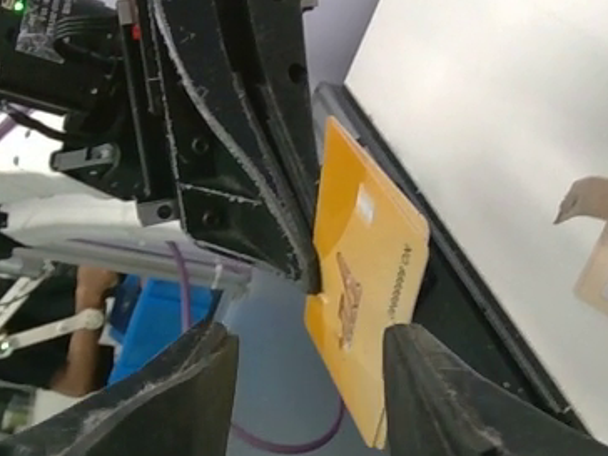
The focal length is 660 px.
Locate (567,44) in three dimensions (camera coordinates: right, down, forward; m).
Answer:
(0.169, -0.118, 0.418)

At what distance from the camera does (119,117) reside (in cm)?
33.8

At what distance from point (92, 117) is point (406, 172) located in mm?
312

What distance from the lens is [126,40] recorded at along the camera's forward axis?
246 mm

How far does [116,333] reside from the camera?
1099mm

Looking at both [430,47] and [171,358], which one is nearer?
[171,358]

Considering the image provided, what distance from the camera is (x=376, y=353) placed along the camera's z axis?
18.2 centimetres

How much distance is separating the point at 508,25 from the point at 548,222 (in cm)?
16.7

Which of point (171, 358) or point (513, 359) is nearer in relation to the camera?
point (171, 358)

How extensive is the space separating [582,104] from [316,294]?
268 millimetres

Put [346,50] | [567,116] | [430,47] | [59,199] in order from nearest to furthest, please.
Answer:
[567,116]
[59,199]
[430,47]
[346,50]

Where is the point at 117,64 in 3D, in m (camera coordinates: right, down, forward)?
(-0.086, -0.076, 0.307)

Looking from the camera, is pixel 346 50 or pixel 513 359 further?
pixel 346 50

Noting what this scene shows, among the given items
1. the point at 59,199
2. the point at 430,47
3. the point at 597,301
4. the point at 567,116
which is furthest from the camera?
the point at 430,47

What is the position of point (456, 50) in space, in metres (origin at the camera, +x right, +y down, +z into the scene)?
(0.127, -0.146, 0.542)

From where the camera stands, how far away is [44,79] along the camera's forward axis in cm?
30.2

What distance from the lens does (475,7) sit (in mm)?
529

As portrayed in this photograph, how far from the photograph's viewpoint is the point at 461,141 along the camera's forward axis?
507 millimetres

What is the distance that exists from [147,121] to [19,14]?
0.292ft

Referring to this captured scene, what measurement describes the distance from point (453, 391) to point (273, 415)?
0.675 metres

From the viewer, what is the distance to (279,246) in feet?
0.724

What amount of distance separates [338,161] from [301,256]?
1.45 inches

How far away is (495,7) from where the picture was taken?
0.503 metres
